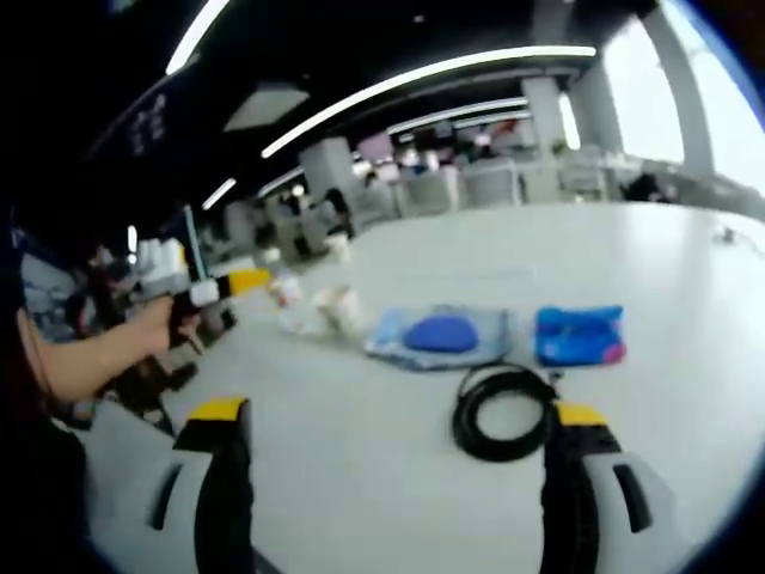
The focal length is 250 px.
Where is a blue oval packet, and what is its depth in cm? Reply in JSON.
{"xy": [440, 335], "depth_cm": 35.3}
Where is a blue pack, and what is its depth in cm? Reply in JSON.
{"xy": [580, 335], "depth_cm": 25.3}
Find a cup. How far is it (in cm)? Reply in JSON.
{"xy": [341, 309], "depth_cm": 39.7}
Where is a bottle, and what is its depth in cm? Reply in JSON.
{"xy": [287, 299], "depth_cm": 46.1}
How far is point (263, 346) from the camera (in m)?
0.495
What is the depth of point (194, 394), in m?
0.390
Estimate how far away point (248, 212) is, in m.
5.384
